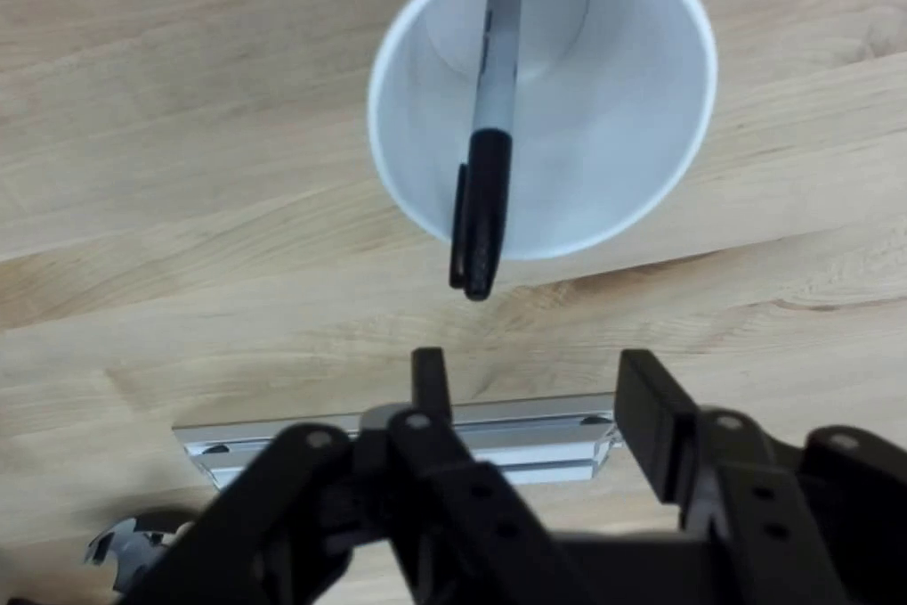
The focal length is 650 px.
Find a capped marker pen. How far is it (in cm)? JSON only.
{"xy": [492, 165], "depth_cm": 15.1}
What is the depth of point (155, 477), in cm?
46.9
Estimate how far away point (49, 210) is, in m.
0.32
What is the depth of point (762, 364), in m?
0.39
